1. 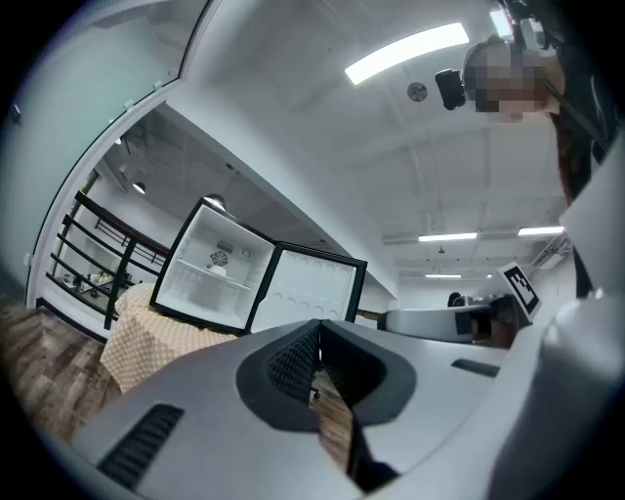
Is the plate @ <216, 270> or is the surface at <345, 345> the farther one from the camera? plate @ <216, 270>
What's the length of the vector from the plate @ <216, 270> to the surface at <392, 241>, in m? 3.9
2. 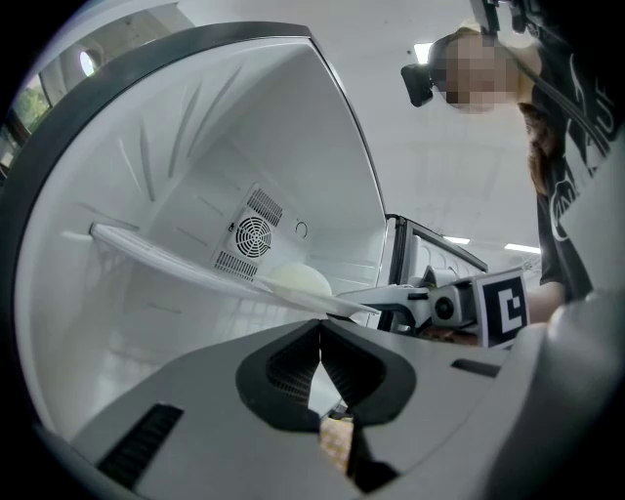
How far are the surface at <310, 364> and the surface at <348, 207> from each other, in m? 0.3
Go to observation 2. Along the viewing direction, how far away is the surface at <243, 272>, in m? 0.3
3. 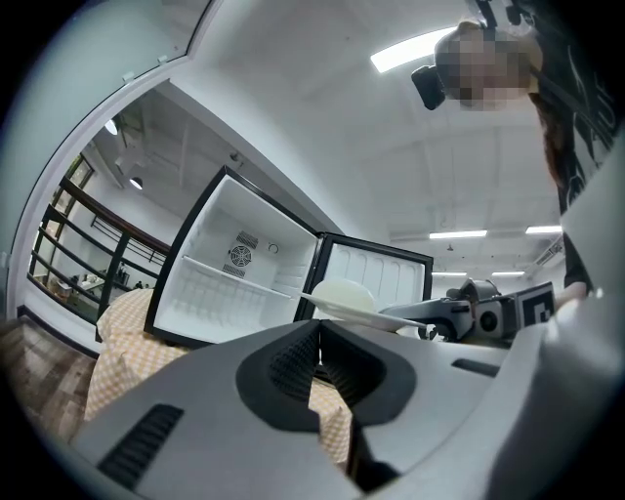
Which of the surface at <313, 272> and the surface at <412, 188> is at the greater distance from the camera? surface at <412, 188>
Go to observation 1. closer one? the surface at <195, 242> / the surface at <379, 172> surface at <195, 242>
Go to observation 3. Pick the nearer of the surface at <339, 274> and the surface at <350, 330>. surface at <350, 330>
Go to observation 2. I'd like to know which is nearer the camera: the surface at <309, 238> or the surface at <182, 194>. surface at <182, 194>
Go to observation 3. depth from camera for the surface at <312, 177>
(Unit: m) 1.8
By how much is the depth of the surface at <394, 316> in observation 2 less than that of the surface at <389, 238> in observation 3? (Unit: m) 3.6
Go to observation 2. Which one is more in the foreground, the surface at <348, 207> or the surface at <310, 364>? surface at <310, 364>
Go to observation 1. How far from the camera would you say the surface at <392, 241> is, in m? 3.6
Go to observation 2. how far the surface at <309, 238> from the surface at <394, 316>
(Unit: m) 0.3
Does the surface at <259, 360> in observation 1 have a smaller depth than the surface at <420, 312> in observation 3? Yes
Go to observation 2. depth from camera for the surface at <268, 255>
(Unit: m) 0.3
